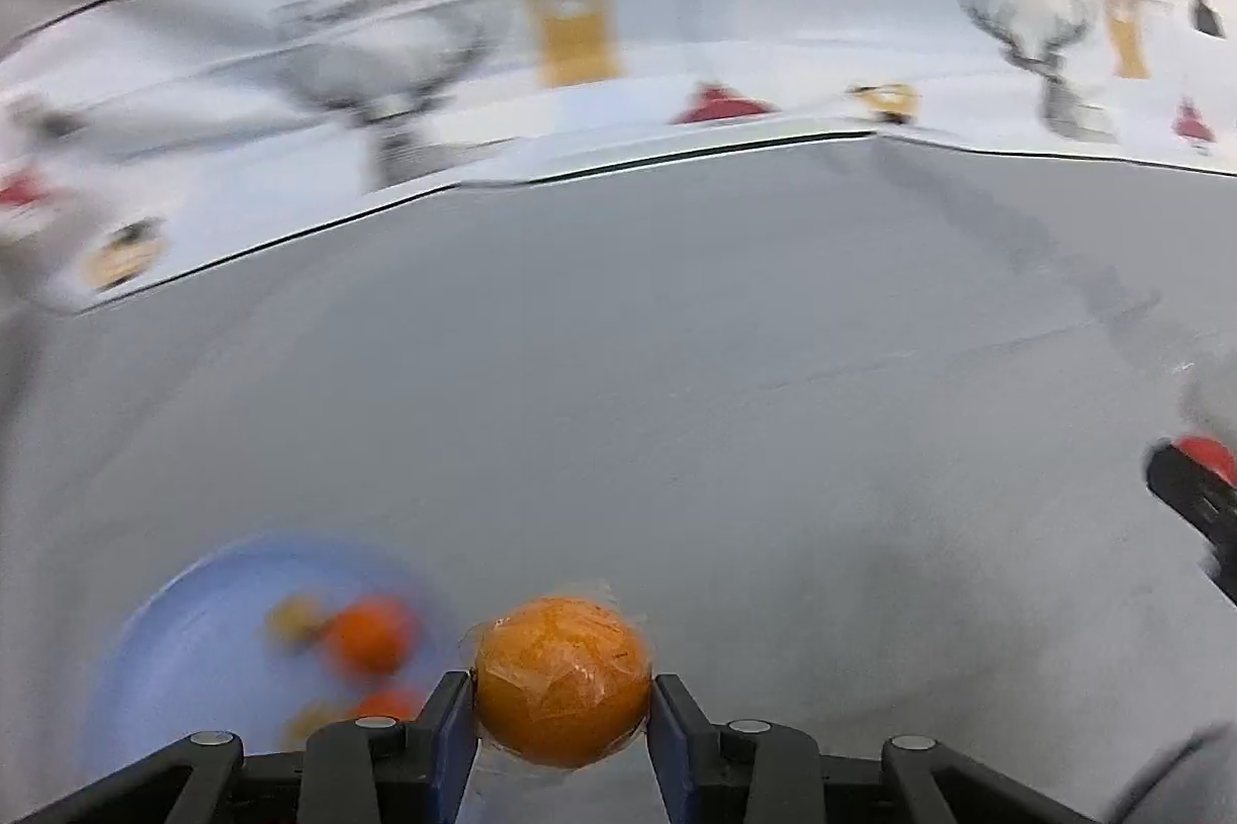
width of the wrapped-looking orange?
33 mm
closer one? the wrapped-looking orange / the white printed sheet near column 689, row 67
the wrapped-looking orange
